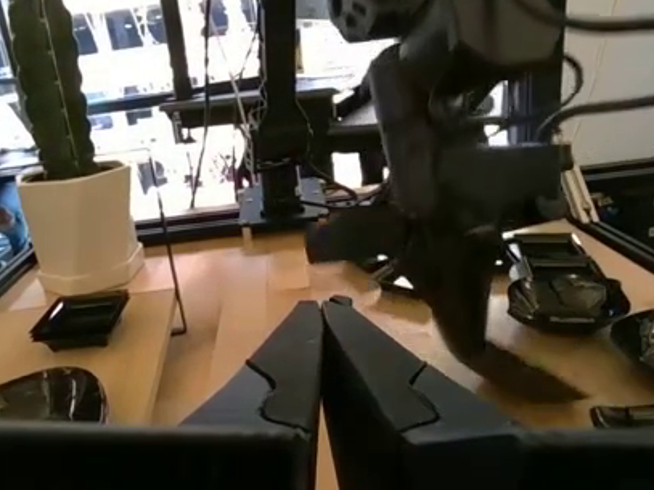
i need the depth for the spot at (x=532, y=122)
around 73.5 centimetres

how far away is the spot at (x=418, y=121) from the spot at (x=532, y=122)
around 46.8 centimetres

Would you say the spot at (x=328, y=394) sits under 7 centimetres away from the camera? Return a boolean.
false

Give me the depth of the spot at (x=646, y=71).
around 262.7 centimetres

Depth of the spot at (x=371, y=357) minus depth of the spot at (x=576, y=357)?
around -34.6 centimetres

